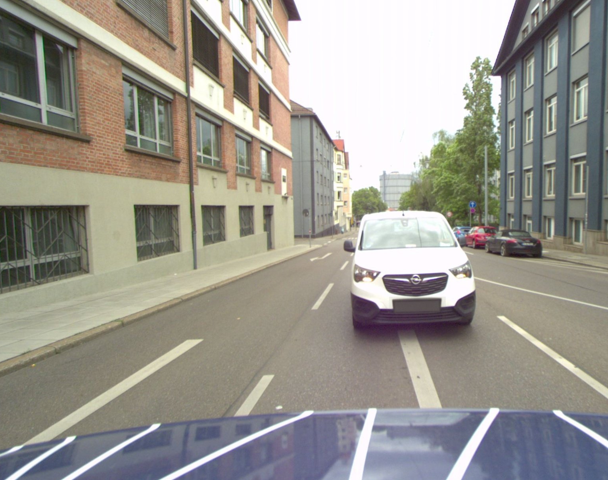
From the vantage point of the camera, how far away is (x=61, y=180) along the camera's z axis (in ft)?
28.2

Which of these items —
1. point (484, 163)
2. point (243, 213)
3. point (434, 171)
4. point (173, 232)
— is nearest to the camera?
point (173, 232)

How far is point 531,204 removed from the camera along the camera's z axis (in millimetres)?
21449

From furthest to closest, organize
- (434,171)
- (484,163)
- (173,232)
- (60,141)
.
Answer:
(434,171) > (484,163) > (173,232) > (60,141)

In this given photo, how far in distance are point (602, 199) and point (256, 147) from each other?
17631 mm

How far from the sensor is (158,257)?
39.7ft

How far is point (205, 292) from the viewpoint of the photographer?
10121mm

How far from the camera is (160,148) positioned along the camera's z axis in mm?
12314

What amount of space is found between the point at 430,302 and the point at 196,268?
11.0m

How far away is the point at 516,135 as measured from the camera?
2310cm

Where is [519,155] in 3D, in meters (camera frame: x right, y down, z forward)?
(15.17, -5.96, 22.79)

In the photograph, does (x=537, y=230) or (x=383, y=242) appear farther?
(x=537, y=230)

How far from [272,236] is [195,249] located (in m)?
10.7

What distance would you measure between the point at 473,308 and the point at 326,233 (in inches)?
1750

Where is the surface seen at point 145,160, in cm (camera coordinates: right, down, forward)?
(-433, -229, 1130)

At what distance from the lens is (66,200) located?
8.74m

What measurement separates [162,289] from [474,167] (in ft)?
115

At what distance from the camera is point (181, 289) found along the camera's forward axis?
10.6 metres

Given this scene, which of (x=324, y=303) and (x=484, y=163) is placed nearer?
(x=324, y=303)

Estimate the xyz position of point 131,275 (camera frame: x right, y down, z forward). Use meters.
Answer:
(-4.39, 0.92, 10.65)

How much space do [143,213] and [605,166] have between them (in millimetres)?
18213

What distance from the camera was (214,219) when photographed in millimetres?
15830
